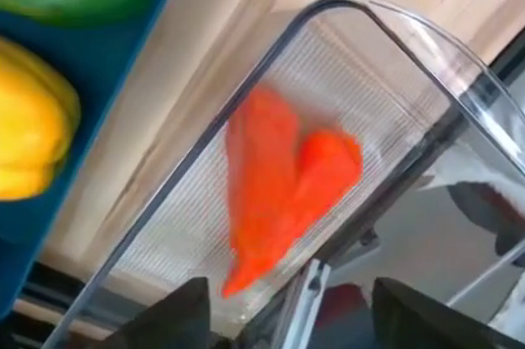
Determine whether the green pepper is within 300 mm of the end-effector fingertips. (yes/no)
yes
